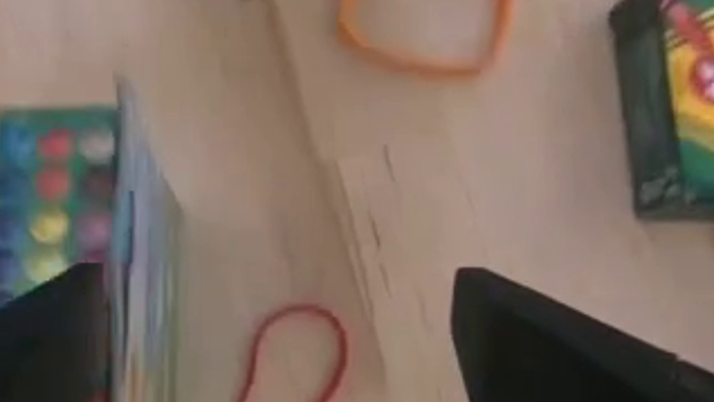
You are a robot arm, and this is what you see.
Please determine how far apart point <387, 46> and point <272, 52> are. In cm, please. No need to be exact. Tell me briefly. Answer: 4 centimeters
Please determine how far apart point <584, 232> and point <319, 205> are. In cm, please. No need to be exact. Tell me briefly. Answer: 8 centimeters
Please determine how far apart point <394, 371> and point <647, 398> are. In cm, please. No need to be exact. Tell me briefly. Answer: 16 centimeters
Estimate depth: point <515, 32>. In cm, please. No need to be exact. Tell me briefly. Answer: I'd say 26 centimeters.
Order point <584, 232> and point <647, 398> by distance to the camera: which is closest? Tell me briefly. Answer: Point <647, 398> is closer to the camera.
